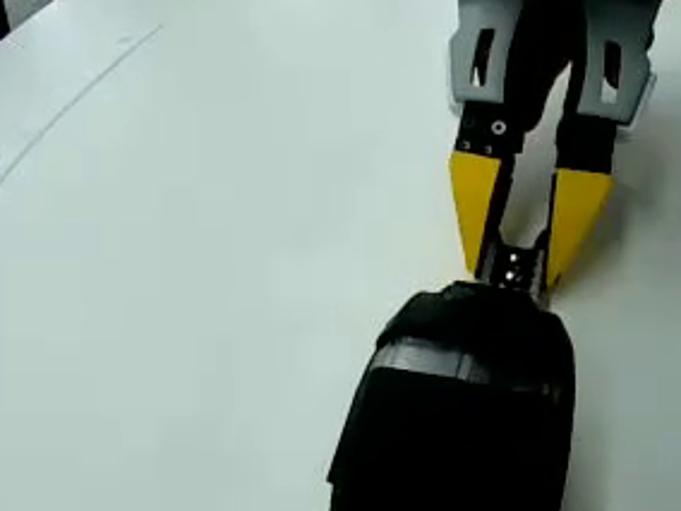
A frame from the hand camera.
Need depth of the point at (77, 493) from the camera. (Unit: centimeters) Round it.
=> 18 cm.
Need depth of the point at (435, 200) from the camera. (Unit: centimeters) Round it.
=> 24 cm.
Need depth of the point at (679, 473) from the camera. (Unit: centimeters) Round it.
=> 14 cm.
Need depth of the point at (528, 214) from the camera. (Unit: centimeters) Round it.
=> 23 cm.
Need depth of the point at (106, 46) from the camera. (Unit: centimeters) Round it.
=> 53 cm.
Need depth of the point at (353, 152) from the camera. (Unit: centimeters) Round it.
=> 28 cm.
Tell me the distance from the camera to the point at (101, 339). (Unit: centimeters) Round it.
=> 23 cm.
